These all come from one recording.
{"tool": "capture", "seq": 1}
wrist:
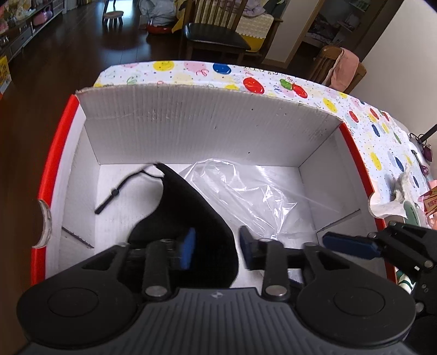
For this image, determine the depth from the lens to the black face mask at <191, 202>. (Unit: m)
~0.168 m.
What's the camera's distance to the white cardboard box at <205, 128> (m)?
~0.193 m.
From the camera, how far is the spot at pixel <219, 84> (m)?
~0.334 m.
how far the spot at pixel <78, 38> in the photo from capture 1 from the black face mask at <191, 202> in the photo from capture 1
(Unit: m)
~2.666 m.
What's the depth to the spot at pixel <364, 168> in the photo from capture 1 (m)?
~0.171 m.
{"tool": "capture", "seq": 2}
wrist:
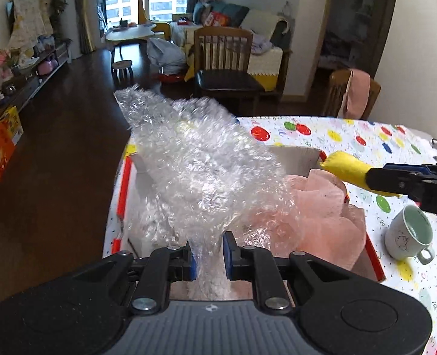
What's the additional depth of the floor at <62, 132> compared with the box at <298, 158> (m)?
~1.309 m.
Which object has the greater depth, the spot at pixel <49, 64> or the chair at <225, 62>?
The spot at pixel <49, 64>.
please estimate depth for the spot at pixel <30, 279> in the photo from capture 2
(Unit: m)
~0.790 m.
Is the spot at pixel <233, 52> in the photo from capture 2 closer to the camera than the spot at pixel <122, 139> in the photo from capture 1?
No.
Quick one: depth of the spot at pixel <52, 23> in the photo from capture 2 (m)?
~2.344 m.
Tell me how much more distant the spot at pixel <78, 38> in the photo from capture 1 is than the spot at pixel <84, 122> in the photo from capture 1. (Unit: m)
~1.366 m.
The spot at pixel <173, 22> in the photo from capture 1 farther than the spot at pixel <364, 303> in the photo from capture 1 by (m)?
~1.584 m.
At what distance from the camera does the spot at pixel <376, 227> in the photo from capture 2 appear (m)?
~0.346 m.
